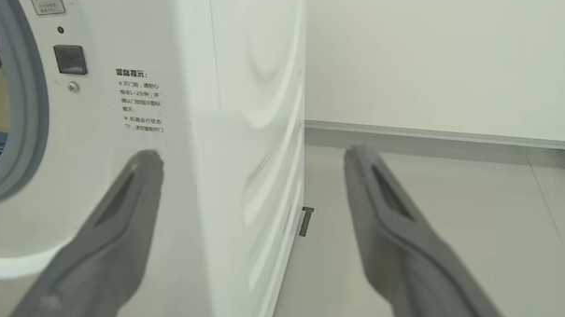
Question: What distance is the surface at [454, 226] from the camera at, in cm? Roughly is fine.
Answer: Close to 86 cm.

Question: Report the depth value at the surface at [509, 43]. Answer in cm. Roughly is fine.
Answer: The camera is 83 cm from the surface at [509, 43].

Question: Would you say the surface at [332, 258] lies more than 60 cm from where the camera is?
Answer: yes

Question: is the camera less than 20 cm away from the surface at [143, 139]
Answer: no

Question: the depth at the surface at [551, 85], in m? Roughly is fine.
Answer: About 0.86 m from the camera.

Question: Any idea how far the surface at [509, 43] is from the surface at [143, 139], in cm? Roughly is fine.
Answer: 74 cm

